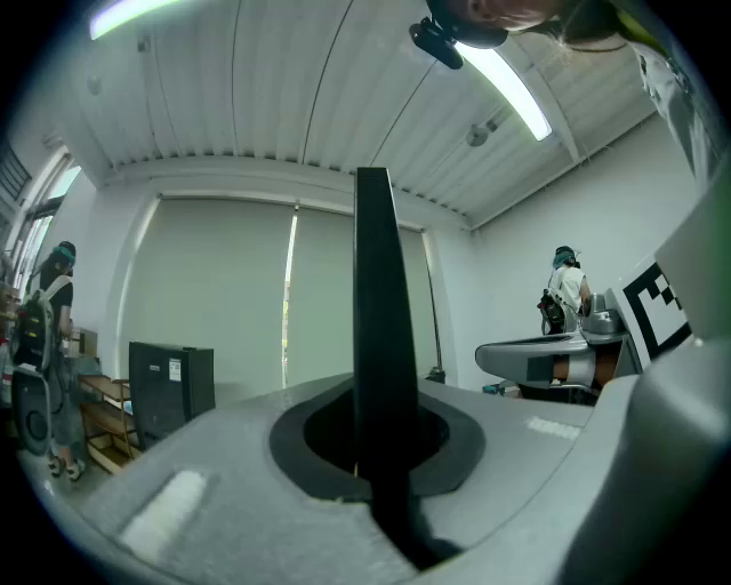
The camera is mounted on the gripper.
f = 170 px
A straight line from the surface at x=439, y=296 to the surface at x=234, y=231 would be 2.45 meters long.
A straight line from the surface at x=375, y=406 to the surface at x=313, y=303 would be 1.59 meters long.
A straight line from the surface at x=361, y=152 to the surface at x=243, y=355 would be 2.26 meters long.
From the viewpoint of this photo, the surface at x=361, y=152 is 1.55 meters away.
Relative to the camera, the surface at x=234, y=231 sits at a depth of 1.42 meters.
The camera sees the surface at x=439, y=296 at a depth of 2.14 meters.
